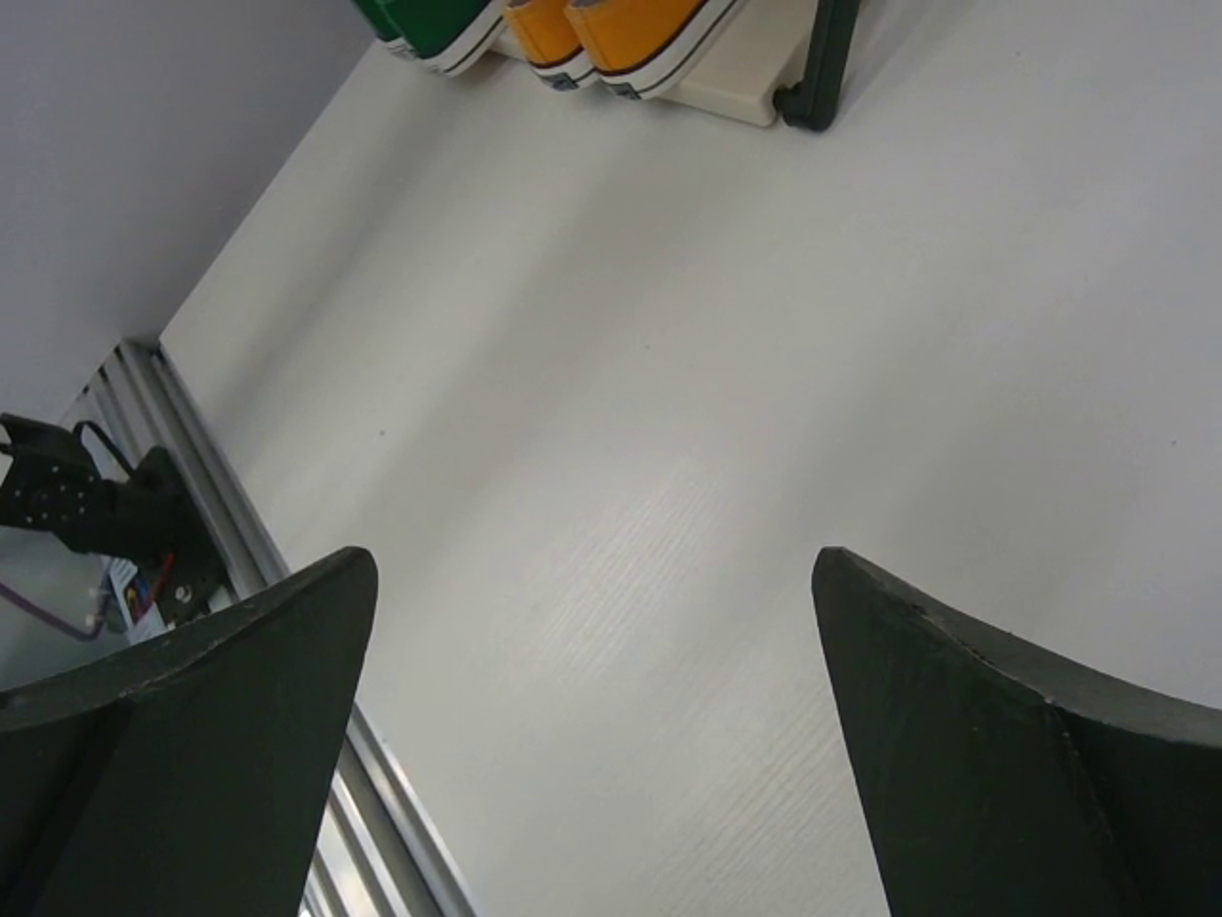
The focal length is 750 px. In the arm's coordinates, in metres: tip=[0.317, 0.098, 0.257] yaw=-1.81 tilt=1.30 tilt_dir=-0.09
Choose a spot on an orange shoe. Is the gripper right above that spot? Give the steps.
Orange shoe: pixel (642, 42)
Going straight down, the gripper lands at: (842, 686)
Gap right in the picture ~ -0.063 m
Gap up in the picture ~ 0.381 m
Picture right, in the arm's axes = (cos(yaw), sin(yaw)) = (cos(-1.81), sin(-1.81)) = (-0.237, -0.972)
Picture up, in the arm's axes = (-sin(yaw), cos(yaw)) = (0.972, -0.237)
Move = gap right * picture right + gap up * picture up = -0.063 * (-0.237, -0.972) + 0.381 * (0.972, -0.237) = (0.385, -0.029) m
New position = tip + move = (0.317, 0.098) + (0.385, -0.029) = (0.702, 0.069) m
Length of the move = sqrt(0.385**2 + (-0.029)**2) = 0.386 m
Lined up (within 0.02 m)? 0.386 >= 0.02, so no
